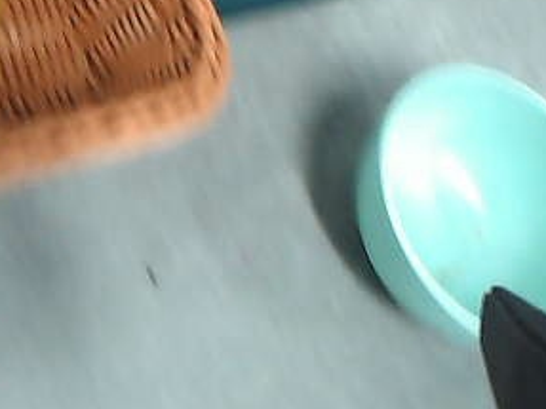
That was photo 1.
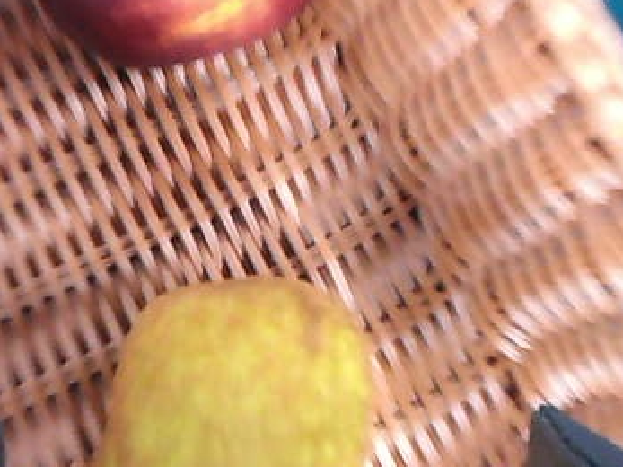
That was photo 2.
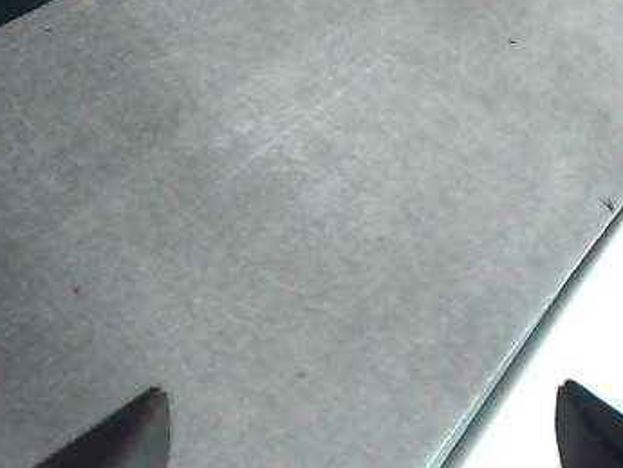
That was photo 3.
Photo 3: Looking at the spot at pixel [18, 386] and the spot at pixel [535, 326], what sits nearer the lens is the spot at pixel [18, 386].
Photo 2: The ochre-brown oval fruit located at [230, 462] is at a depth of 138 millimetres.
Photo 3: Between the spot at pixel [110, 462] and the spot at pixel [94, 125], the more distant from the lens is the spot at pixel [94, 125].
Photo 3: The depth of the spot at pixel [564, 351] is 386 millimetres.
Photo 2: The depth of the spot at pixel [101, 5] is 162 millimetres.
